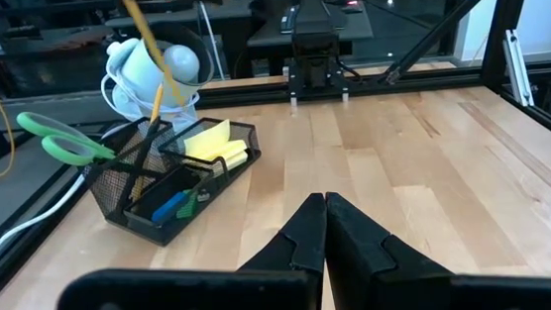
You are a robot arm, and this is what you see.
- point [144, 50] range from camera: 467 mm.
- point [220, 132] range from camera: 470 mm.
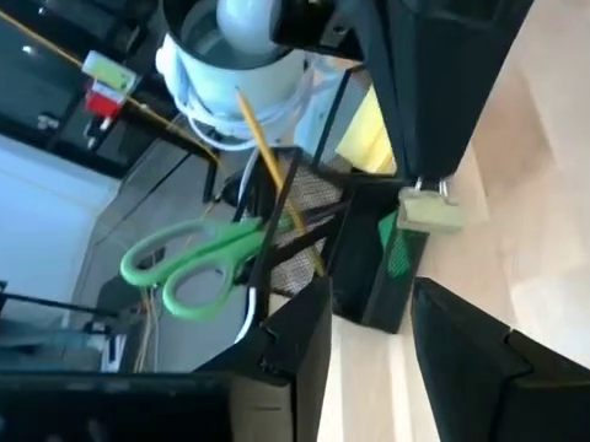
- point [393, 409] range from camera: 259 mm.
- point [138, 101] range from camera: 2186 mm.
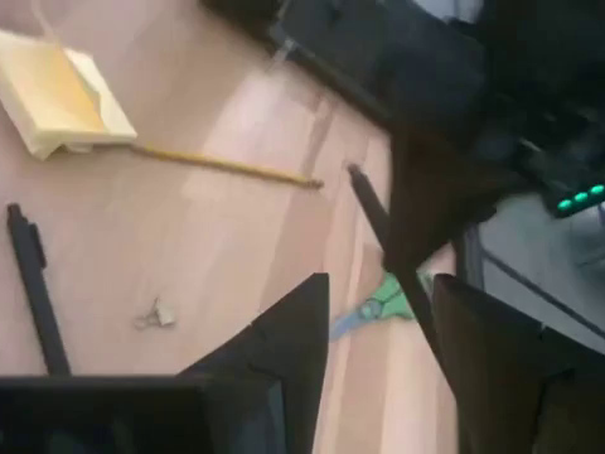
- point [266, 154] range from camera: 408 mm.
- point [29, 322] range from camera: 247 mm.
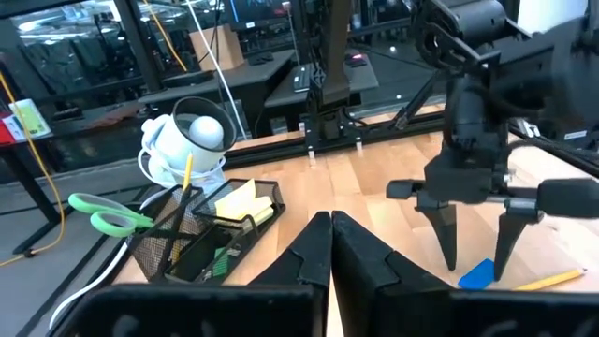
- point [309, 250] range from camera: 72 mm.
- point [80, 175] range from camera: 3272 mm.
